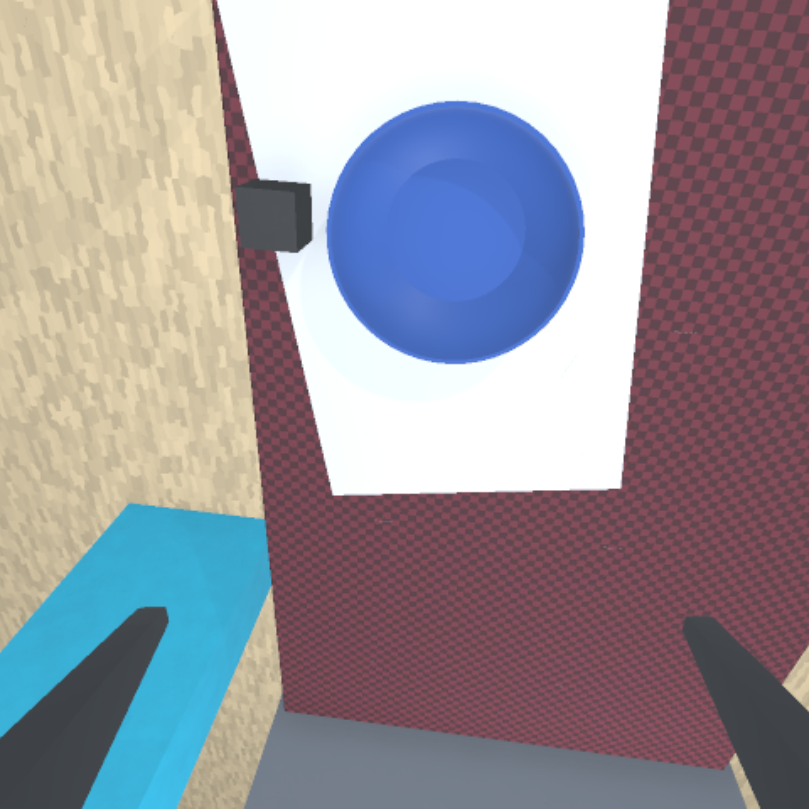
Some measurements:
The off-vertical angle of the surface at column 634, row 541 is 90°.
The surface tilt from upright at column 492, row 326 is 42°.
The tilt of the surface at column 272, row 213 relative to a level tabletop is 0°.
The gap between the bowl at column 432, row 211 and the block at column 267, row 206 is 0.023 metres.
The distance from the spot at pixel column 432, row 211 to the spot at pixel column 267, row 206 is 0.108 metres.
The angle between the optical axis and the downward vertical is 31°.
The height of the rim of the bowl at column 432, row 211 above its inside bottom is 0.038 metres.
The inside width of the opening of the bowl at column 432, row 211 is 0.155 metres.
